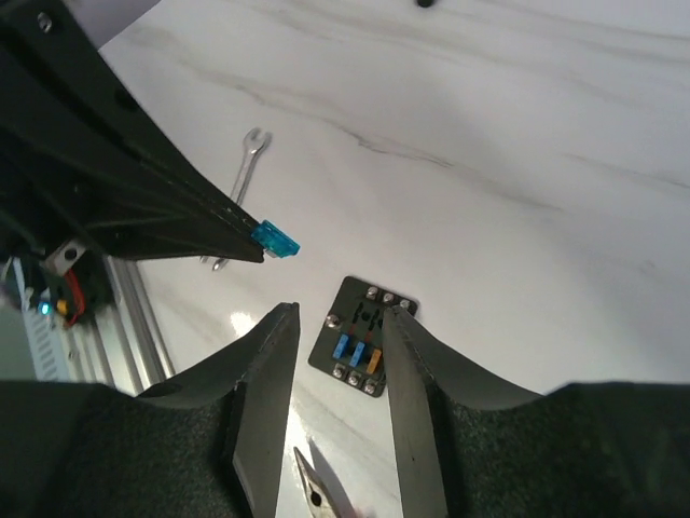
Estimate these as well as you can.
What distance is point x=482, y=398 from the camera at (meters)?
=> Around 0.068 m
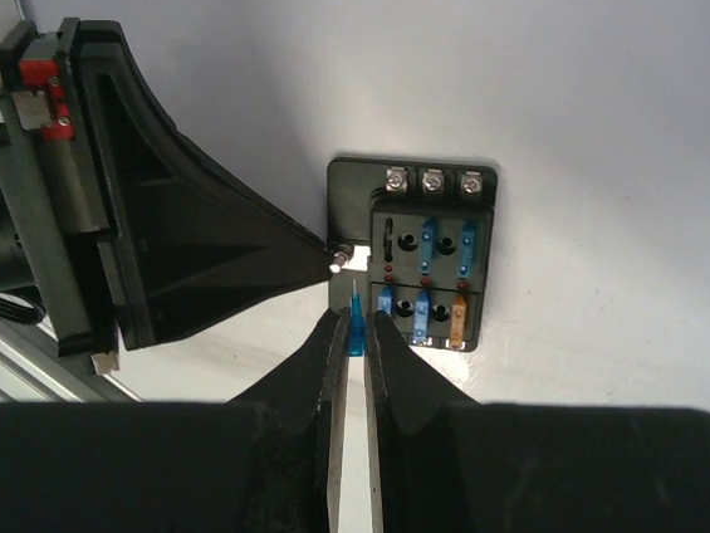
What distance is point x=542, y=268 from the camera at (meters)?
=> Around 0.204 m
